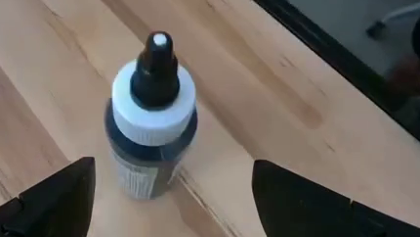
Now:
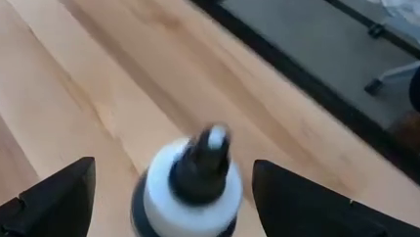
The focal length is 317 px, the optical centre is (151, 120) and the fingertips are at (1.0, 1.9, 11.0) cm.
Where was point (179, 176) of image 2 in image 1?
[137, 82]
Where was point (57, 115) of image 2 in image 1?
[45, 52]
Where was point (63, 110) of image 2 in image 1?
[51, 48]
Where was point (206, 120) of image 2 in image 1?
[187, 53]
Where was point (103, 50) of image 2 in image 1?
out of view
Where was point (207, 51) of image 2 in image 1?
out of view
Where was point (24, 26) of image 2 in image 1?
out of view
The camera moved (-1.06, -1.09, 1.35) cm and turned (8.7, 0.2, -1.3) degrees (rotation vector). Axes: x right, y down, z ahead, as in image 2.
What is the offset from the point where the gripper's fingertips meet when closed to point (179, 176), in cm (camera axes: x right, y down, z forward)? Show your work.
In image 1: (137, 82)
Lens distortion: small
With the camera's turn undone = (137, 82) rotated by (-8.7, -0.2, 1.3) degrees = (136, 130)
Shift in y = 130 - 176 = -46 px
Pixels from centre = 130 - 120 = 10 px
Depth = (focal length * move down - pixels from centre * move ahead) / shift = (317 * (-1.09) - 10 * 1.35) / (-46) = (-345.53 - 13.5) / (-46) = -359.03 / (-46) = 7.8 cm
Right of the camera = (x - centre x) * depth / focal length = (179 - 151) * 7.8 / 317 = 0.7 cm
Down from the camera = (y - centre y) * depth / focal length = (176 - 120) * 7.8 / 317 = 1.4 cm
From the fingertips = (right, down, depth) - fingertips = (0.7, 1.4, 7.8) - (1.0, 1.9, 11.0) = (-0.3, -0.5, -3.2) cm
Between the fingers? maybe
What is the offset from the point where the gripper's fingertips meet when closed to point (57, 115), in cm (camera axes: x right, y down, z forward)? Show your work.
In image 1: (45, 52)
Lens distortion: small
With the camera's turn undone = (45, 52) rotated by (-8.7, -0.2, 1.3) degrees = (47, 99)
Shift in y = 99 - 115 = -16 px
Pixels from centre = 99 - 120 = -21 px
Depth = (focal length * move down - pixels from centre * move ahead) / shift = (317 * (-1.09) - (-21) * 1.35) / (-16) = (-345.53 - (-28.35)) / (-16) = -317.18 / (-16) = 19.8 cm
Right of the camera = (x - centre x) * depth / focal length = (57 - 151) * 19.8 / 317 = -5.9 cm
Down from the camera = (y - centre y) * depth / focal length = (115 - 120) * 19.8 / 317 = -0.3 cm
From the fingertips = (right, down, depth) - fingertips = (-5.9, -0.3, 19.8) - (1.0, 1.9, 11.0) = (-6.9, -2.2, 8.8) cm
Between the fingers? no
